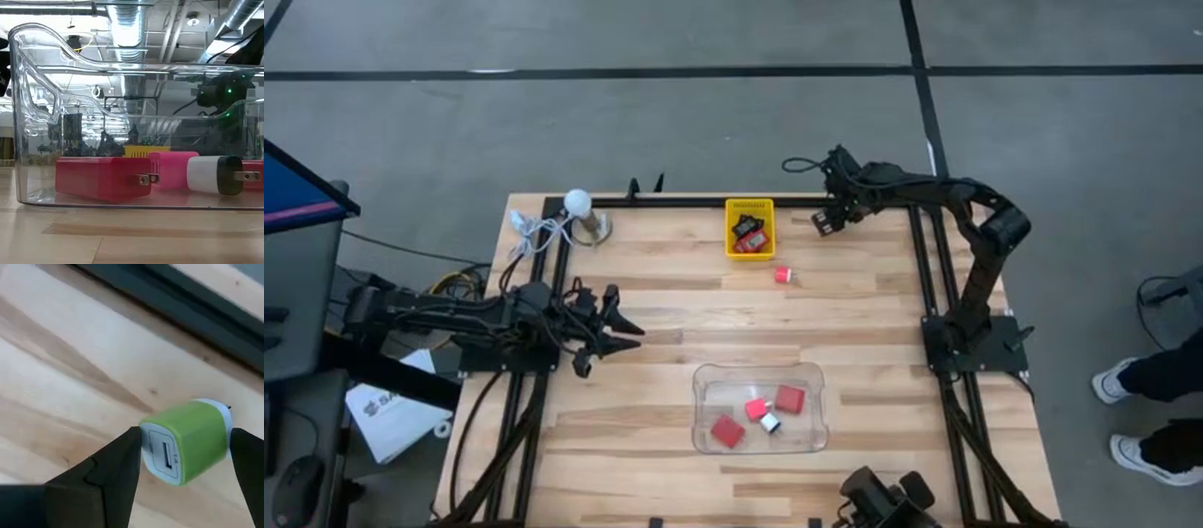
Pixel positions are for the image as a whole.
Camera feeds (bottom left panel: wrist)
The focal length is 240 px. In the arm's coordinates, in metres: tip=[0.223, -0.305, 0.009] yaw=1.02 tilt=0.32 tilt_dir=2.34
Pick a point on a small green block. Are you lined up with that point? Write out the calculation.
Small green block: at (186, 450)
Going straight down, the gripper lands at: (188, 437)
Gap right in the picture ≈ -0.003 m
Gap up in the picture ≈ -0.002 m
Picture right, in the arm's axes = (cos(yaw), sin(yaw)) = (cos(1.02), sin(1.02)) = (0.523, 0.852)
Picture up, in the arm's axes = (-sin(yaw), cos(yaw)) = (-0.852, 0.523)
Move = gap right × picture right + gap up × picture up = -0.003 × (0.523, 0.852) + (-0.002) × (-0.852, 0.523) = (0.000, -0.004) m
Goal = tip + move = (0.223, -0.305) + (0.000, -0.004) = (0.223, -0.309) m
Distance to move = √(0.000² + (-0.004)²) = 0.004 m
Lined up (within 0.02 m)? 0.004 < 0.02, so yes
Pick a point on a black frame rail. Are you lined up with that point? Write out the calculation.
Black frame rail: at (237, 333)
Going straight down, the gripper lands at: (188, 437)
Gap right in the picture ≈ 0.025 m
Gap up in the picture ≈ 0.048 m
Picture right, in the arm's axes = (cos(yaw), sin(yaw)) = (cos(1.02), sin(1.02)) = (0.523, 0.852)
Picture up, in the arm's axes = (-sin(yaw), cos(yaw)) = (-0.852, 0.523)
Move = gap right × picture right + gap up × picture up = 0.025 × (0.523, 0.852) + 0.048 × (-0.852, 0.523) = (-0.028, 0.046) m
Goal = tip + move = (0.223, -0.305) + (-0.028, 0.046) = (0.195, -0.259) m
Distance to move = √((-0.028)² + 0.046²) = 0.054 m
Lined up (within 0.02 m)? 0.054 ≥ 0.02, so no
